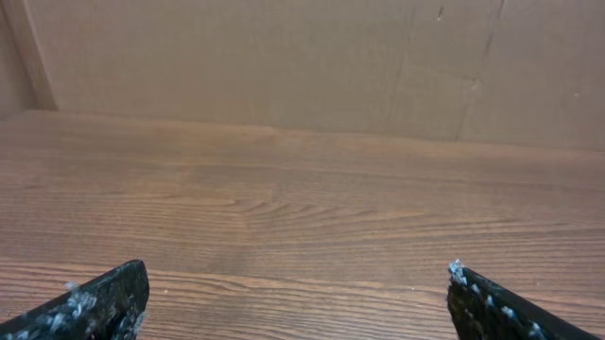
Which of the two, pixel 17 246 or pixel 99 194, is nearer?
pixel 17 246

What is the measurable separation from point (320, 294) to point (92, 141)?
0.481 m

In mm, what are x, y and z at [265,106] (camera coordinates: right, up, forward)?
(-77, 129, 614)

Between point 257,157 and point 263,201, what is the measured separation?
0.408ft

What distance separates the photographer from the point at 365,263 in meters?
0.326

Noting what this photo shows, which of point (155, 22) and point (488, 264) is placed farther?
point (155, 22)

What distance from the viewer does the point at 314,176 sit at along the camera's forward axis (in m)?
0.475

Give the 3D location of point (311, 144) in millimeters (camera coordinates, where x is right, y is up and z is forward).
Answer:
(15, 50, 572)

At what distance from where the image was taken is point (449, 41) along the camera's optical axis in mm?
546

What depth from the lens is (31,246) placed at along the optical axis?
31.6cm

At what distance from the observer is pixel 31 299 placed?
26.6 centimetres

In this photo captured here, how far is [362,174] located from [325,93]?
0.646 ft

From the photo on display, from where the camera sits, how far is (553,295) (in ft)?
1.005

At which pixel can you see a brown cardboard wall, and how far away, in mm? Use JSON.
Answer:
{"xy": [302, 57], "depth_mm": 566}

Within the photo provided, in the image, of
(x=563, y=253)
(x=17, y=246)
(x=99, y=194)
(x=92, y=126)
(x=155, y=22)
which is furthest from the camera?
(x=92, y=126)

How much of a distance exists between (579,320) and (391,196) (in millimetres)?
228

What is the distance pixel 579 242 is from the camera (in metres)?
0.379

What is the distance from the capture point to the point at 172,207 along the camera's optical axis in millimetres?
387
